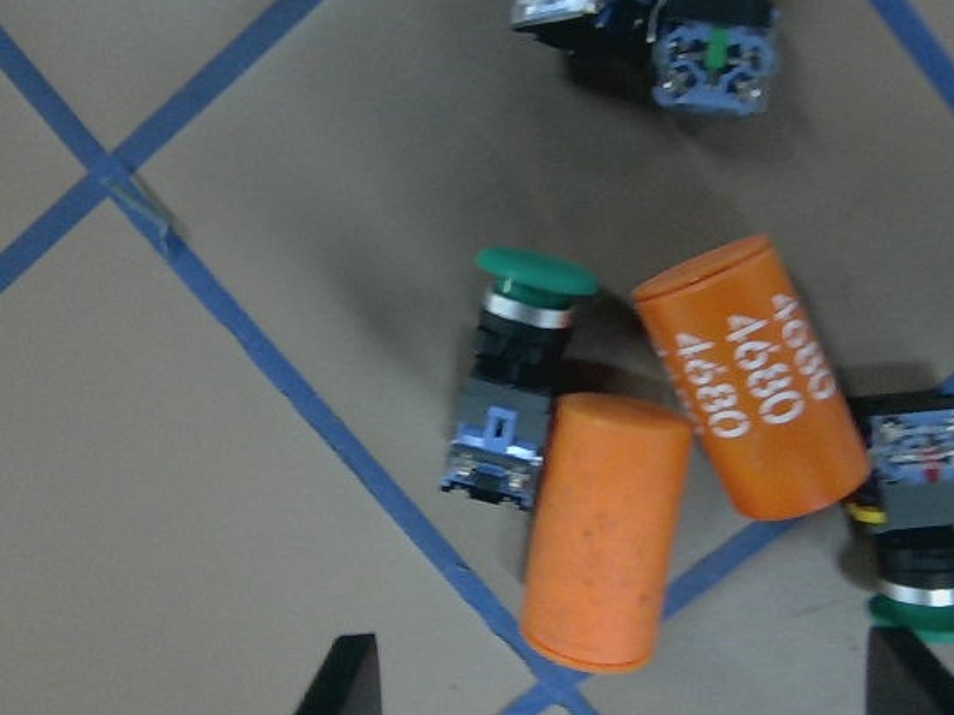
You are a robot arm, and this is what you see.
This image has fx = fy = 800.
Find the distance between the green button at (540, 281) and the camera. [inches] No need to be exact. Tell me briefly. Along the camera's viewing axis, the green button at (540, 281) is 9 in out.
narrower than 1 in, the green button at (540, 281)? Yes.
